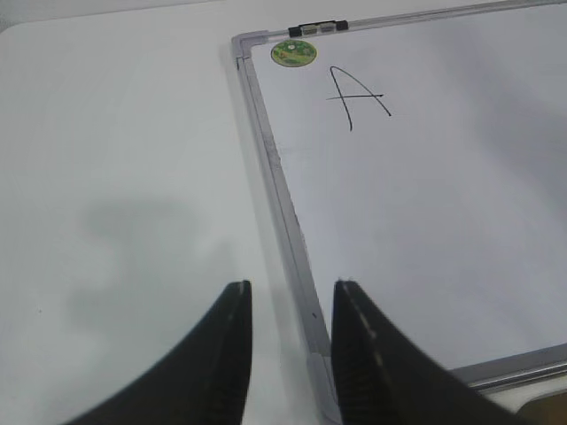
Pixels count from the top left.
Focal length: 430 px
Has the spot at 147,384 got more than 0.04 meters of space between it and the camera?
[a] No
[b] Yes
[b] Yes
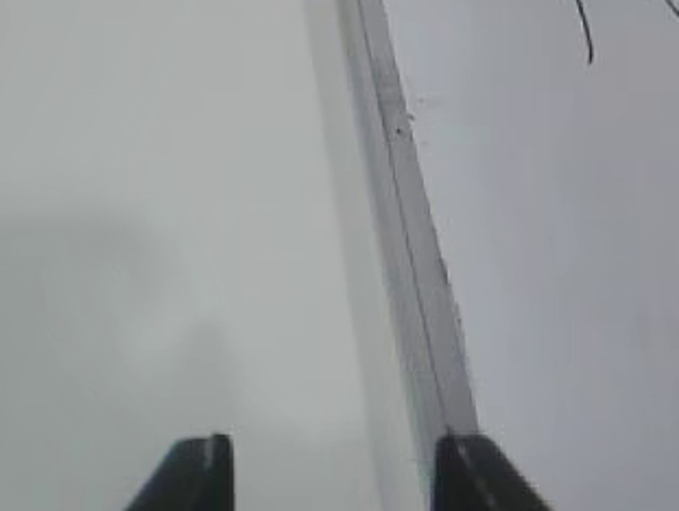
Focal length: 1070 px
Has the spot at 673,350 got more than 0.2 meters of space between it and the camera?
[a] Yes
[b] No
[a] Yes
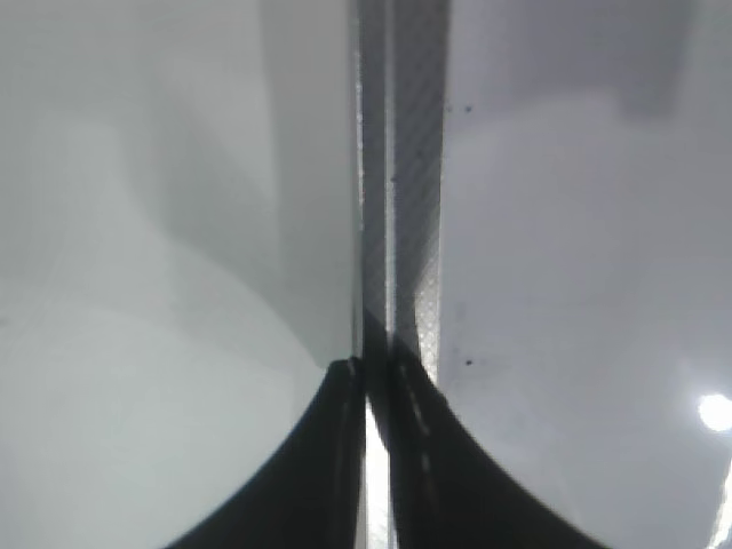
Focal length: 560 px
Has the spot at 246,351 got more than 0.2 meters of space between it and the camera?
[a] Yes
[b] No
[b] No
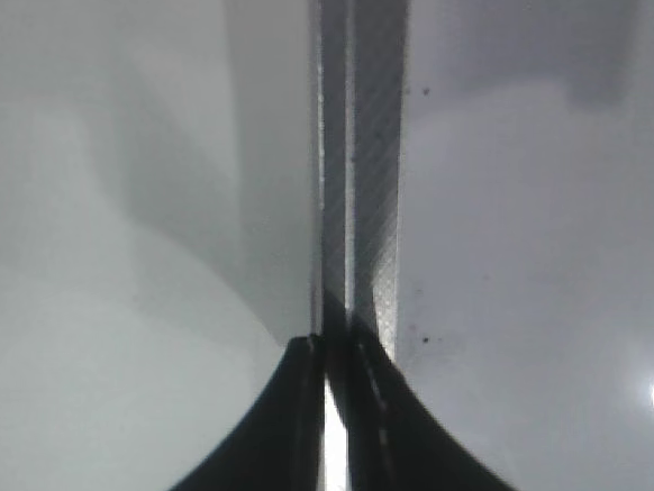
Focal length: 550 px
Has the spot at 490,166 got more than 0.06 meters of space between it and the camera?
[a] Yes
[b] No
[a] Yes
